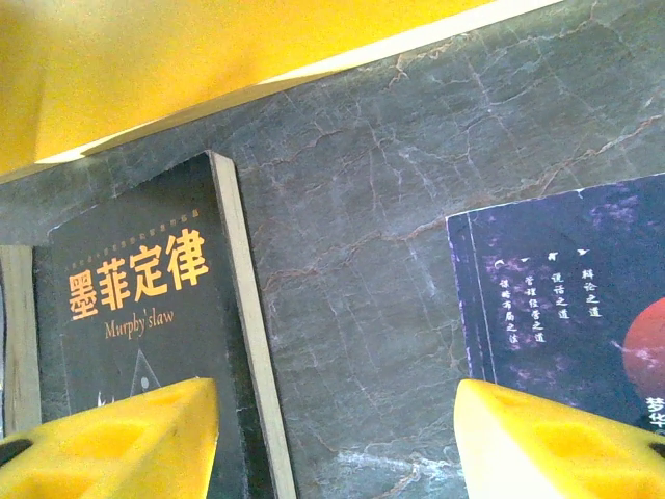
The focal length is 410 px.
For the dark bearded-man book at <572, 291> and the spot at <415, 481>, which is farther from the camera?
The spot at <415, 481>.
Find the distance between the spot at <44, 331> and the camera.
27.9 centimetres.
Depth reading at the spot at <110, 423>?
7.0 centimetres.
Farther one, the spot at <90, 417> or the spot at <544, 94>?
The spot at <544, 94>.
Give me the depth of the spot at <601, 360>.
12.1 centimetres.
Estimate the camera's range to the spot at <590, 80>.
13.7 centimetres.
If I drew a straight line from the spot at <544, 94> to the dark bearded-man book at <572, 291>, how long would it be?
7.0 centimetres.
